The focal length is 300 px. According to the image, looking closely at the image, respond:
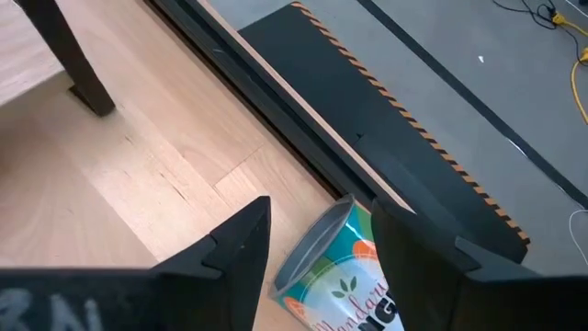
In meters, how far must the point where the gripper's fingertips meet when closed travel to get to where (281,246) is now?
0.075

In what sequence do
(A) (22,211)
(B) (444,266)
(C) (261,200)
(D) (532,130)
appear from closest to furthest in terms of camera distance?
(B) (444,266), (C) (261,200), (A) (22,211), (D) (532,130)

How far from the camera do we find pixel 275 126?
0.659 ft

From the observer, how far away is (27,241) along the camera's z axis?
0.148 meters

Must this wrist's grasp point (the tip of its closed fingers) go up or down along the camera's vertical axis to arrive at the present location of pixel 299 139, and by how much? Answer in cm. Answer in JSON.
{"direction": "up", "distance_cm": 3.5}

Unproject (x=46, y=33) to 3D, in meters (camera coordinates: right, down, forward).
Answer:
(-0.100, -0.053, 0.119)

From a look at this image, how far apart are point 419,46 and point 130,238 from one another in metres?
1.718

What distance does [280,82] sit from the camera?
198 mm

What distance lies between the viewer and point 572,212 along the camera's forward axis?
139.1cm

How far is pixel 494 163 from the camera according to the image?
1.386m

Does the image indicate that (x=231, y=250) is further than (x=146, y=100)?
No

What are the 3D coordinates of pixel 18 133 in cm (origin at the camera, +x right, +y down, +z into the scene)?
(-15.2, -1.8, 16.3)

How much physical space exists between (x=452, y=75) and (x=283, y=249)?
1666 mm

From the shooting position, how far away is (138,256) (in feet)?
0.515

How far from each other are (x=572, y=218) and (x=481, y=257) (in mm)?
1826

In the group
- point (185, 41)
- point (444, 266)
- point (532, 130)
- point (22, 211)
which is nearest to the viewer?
point (444, 266)

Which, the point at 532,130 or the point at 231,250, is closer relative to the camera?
the point at 231,250

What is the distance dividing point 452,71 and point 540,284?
1775mm

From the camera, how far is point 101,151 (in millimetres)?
170

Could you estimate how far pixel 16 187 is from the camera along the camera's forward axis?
0.155 m

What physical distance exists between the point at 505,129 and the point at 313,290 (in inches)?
68.11

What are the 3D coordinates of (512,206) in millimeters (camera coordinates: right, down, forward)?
(962, 175, 1320)

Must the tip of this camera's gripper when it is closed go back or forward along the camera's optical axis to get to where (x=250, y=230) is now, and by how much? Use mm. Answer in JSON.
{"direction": "back", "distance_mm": 32}

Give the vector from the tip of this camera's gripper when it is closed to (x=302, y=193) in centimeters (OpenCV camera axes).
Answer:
(-0.6, -0.2, 8.1)

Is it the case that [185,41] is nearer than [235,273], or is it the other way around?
[235,273]

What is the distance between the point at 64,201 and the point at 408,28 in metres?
1.766

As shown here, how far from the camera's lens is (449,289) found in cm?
6.2
